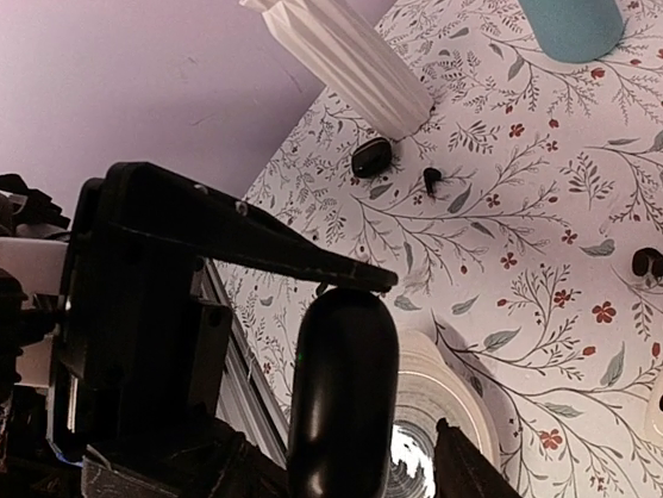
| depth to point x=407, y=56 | 53.3 cm. |
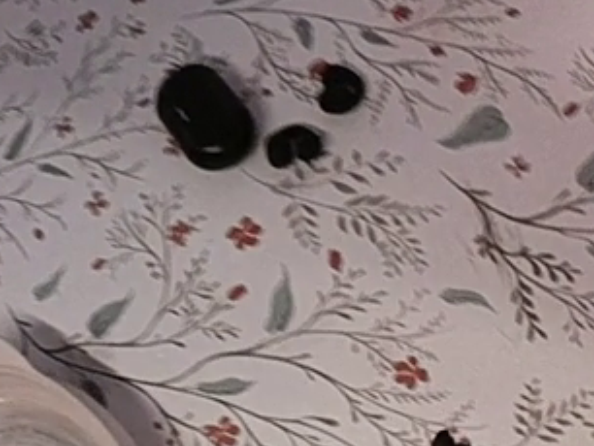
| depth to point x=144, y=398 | 30.9 cm. |
